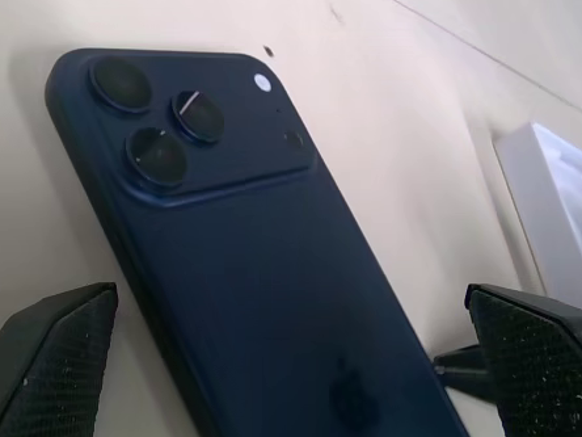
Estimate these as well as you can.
Does pixel (300, 264) lie farther from the camera than pixel (62, 389)? Yes or no?
yes

Does pixel (77, 326) lie farther from the camera than pixel (43, 0)? Yes or no?
no

Does pixel (15, 116) lie farther from the camera than pixel (451, 197)? Yes or no?
no

Estimate the camera's range to pixel (169, 96). Reply in plain English.
Pixel (169, 96) has a depth from the camera of 12.5 cm.

